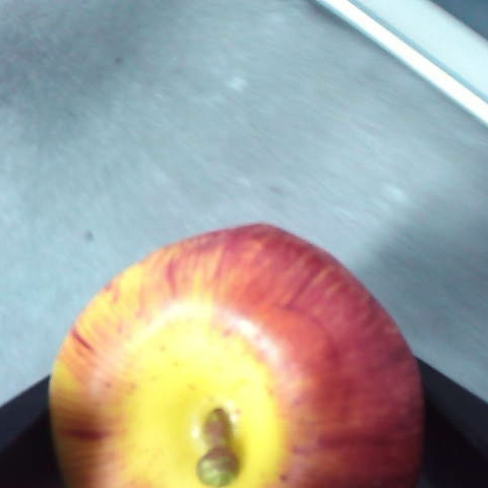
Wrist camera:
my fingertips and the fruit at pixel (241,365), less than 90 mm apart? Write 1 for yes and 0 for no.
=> 1
